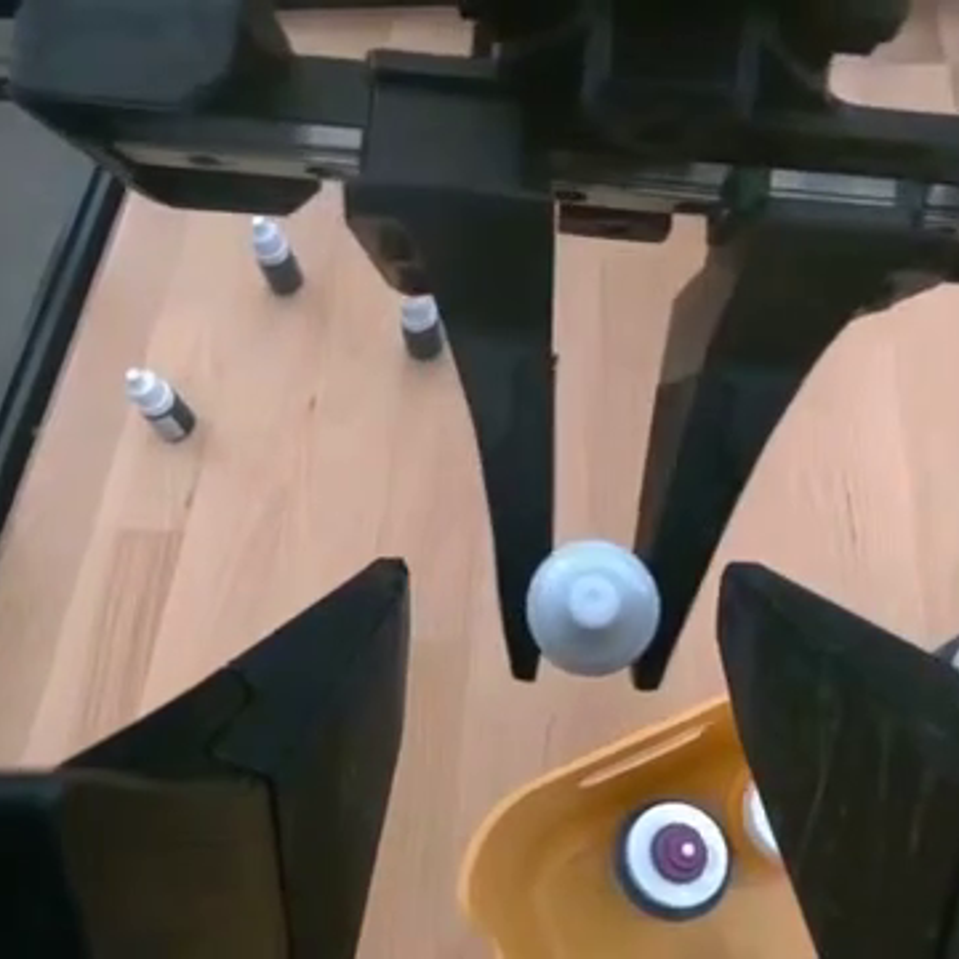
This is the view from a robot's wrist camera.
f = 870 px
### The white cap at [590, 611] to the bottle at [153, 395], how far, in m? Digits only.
0.337

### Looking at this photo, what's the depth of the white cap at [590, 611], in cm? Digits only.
11.4

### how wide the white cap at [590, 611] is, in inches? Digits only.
0.7

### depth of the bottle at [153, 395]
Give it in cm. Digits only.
40.1

